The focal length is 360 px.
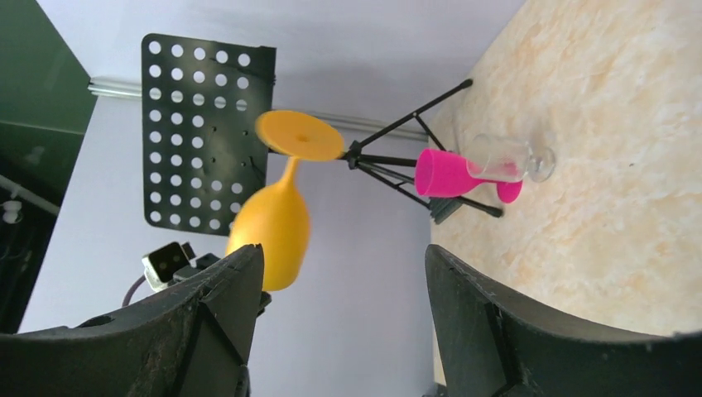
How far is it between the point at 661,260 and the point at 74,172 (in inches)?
45.00

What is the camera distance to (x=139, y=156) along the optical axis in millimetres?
923

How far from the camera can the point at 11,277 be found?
7.132 feet

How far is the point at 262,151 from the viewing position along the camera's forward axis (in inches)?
28.63

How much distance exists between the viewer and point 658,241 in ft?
1.236

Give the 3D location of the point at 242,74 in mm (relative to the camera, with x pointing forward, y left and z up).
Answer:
(691, 212, 246)

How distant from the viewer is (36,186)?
2075 millimetres

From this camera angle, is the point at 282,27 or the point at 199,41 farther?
the point at 282,27

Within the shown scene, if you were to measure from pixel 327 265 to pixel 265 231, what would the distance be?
615 mm

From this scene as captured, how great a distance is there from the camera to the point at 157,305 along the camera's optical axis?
8.3cm

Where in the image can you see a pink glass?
(451, 173)

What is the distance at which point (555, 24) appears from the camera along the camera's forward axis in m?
0.571

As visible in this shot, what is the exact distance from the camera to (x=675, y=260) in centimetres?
35.9

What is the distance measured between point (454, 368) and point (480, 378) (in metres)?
0.023

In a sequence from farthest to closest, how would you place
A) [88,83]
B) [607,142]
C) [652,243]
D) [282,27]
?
[88,83], [282,27], [607,142], [652,243]

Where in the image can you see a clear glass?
(506,160)

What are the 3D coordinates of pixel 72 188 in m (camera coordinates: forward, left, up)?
(0.870, 0.686, 0.031)

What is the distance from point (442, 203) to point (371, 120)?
350mm

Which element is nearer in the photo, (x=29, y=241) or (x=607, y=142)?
(x=607, y=142)
